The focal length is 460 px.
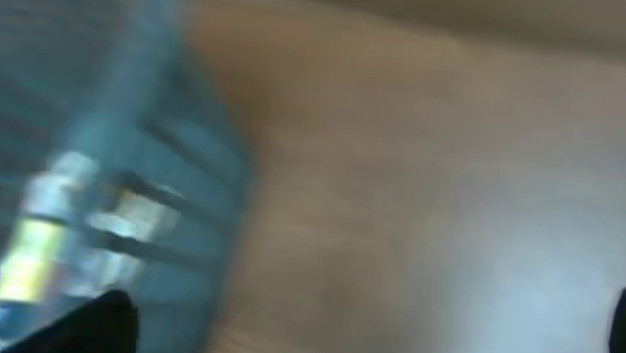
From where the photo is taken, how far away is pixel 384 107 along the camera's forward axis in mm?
504

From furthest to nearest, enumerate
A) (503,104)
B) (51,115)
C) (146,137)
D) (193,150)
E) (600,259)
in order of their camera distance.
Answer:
(51,115) → (503,104) → (600,259) → (193,150) → (146,137)

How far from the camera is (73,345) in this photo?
0.279ft

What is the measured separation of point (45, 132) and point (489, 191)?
0.483m

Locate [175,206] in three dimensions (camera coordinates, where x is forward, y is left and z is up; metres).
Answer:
(0.355, 0.102, -0.022)

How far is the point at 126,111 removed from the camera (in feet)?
0.792

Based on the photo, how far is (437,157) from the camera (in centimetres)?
47.4

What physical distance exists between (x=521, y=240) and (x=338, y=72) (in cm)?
27.4

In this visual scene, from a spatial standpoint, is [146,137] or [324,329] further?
[324,329]

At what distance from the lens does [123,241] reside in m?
0.299

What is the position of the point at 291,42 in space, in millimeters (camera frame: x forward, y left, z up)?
(557, 25, 164)

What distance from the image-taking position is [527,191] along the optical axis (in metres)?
0.443

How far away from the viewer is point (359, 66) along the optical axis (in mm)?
526

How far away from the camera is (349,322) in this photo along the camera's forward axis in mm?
449

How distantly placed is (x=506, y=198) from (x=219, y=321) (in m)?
0.317

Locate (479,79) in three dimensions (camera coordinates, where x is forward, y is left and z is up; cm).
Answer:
(48.8, -18.7, 10.9)

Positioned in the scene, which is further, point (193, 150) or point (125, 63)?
point (193, 150)

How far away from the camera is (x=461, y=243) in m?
0.445

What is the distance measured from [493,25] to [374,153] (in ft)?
0.672

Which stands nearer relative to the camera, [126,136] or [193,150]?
[126,136]

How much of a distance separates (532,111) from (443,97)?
0.318 feet

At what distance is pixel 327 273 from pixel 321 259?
0.015 meters

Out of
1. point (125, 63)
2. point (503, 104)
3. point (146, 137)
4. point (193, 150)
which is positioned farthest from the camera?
point (503, 104)
